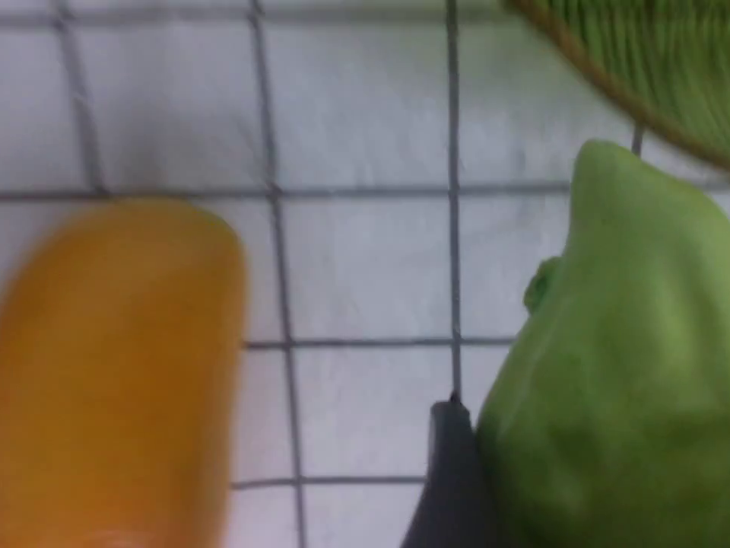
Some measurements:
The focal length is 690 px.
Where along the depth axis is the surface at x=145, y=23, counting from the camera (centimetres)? 15.2 centimeters
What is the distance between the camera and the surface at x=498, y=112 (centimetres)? 16.4 centimeters
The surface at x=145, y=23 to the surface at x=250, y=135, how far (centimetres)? 3.3 centimeters
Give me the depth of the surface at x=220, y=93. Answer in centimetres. 15.8 centimeters
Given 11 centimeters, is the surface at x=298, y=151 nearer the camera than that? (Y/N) N
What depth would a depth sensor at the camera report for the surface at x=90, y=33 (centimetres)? 15.3 centimeters
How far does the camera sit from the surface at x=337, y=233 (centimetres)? 17.1 centimeters
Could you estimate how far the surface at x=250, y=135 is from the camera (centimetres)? 16.2 centimeters
